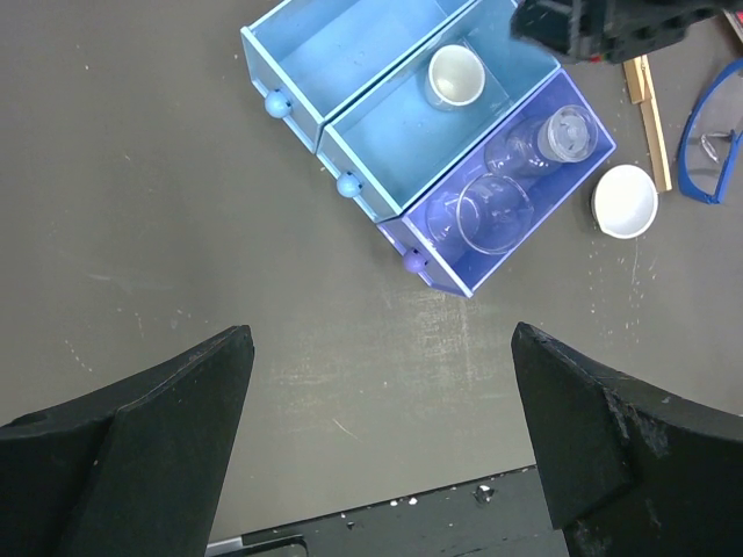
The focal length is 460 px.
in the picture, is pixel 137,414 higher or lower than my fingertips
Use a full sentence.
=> Pixel 137,414 is lower in the picture.
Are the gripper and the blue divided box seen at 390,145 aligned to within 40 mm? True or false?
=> false
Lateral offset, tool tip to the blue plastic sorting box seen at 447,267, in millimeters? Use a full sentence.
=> The side offset from the fingertips to the blue plastic sorting box seen at 447,267 works out to 46 mm to the right.
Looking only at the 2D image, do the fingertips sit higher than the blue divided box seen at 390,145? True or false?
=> False.
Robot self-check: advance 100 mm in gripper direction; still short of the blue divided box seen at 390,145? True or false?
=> true
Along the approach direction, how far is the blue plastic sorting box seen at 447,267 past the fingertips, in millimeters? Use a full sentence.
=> Projected onto the approach axis, the distance from the fingertips to the blue plastic sorting box seen at 447,267 comes to 128 mm.
